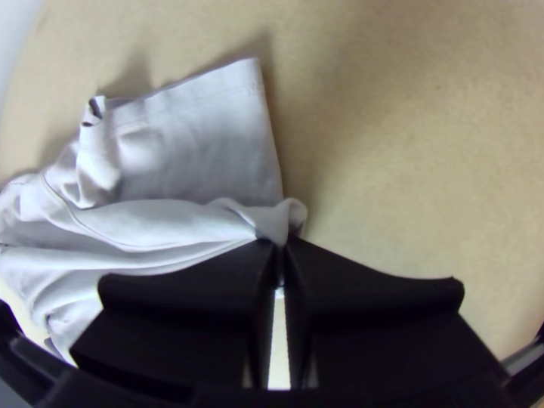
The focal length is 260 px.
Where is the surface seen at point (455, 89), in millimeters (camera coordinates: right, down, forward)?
(93, -55, 97)

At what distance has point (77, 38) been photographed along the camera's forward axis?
143 millimetres

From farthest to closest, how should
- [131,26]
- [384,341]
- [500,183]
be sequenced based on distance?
[131,26] → [500,183] → [384,341]

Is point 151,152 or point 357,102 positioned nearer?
point 357,102

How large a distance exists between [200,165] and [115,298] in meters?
0.102

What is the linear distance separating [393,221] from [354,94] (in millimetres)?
66

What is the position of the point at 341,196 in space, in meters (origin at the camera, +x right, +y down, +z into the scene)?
(0.034, -0.003, 0.125)

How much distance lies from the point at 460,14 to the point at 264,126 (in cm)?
12.9

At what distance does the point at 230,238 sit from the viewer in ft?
0.441

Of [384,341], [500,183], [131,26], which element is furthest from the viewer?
[131,26]

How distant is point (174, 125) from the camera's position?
0.427 ft

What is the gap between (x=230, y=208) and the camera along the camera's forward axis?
5.21 inches

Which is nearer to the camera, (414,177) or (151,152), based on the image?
(414,177)

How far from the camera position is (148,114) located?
0.430ft

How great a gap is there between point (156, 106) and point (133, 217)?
0.219ft

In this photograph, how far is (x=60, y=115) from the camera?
164 mm

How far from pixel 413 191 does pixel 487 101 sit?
6.7 centimetres

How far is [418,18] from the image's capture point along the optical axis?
92mm

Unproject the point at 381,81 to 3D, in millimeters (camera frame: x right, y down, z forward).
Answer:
(53, -58, 107)

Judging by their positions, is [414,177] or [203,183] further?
[203,183]

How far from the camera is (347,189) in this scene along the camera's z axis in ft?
0.405

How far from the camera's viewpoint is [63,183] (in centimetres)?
15.0

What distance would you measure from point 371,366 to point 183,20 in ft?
0.574
